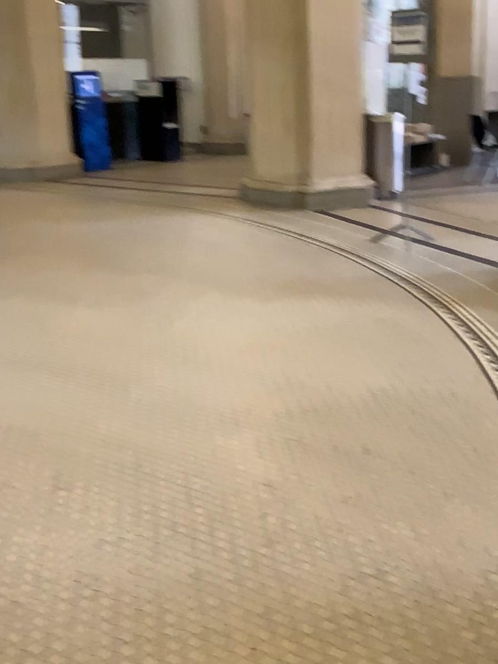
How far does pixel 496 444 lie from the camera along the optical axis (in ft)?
10.9

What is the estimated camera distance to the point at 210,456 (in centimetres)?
333

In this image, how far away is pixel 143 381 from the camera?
13.5 ft

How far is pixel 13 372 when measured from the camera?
4271mm

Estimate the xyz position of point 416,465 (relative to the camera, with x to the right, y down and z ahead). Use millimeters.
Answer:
(593, 470, 3184)

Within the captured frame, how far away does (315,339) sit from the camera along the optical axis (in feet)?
15.0

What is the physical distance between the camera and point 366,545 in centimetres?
269

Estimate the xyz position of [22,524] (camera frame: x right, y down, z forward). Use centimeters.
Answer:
(-71, 60, 291)

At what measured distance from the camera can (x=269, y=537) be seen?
9.09ft

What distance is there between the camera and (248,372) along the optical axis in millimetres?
4160

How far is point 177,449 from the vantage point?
11.2ft

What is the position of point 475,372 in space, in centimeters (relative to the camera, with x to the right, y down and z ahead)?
(103, 19, 405)
